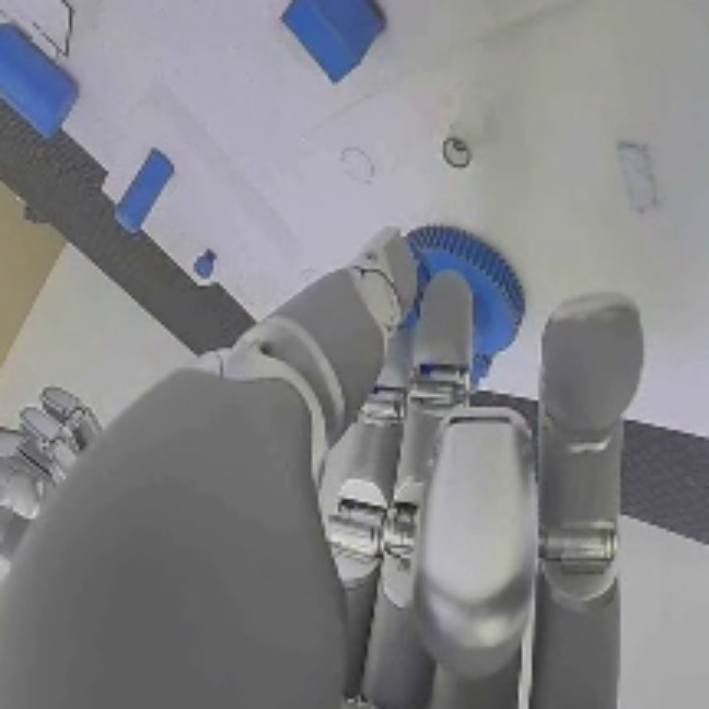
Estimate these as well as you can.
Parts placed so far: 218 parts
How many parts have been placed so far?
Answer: So far, 218 parts have been placed.
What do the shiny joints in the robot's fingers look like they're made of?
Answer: They look like they're made of metal.
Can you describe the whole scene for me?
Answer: A grey robotic hand reaches over a pale work surface and holds a round blue part with a ridged edge. Several other blue pieces of different shapes lie around on the surface, which also has some outlines drawn on it. Part of another robotic hand can be seen at the left edge.
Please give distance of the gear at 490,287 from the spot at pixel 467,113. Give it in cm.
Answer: 5.6
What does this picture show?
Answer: It shows a grey robotic hand gripping a round, ridged blue part above a pale surface with other blue pieces on it.
